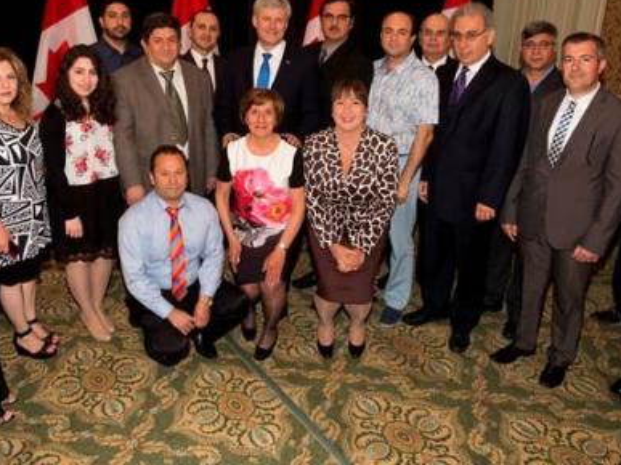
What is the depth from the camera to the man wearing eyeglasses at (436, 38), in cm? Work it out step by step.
Edges: (433, 13), (435, 70)
True size parallel to the image plane ≈ 32.2 cm
Size in pixels = √((435 − 433)² + (70 − 13)²) = 57 px
Focal length ≈ 620 px
Depth = focal length × true size / size in pixels = 620 × 32.2 / 57 = 350.2 cm
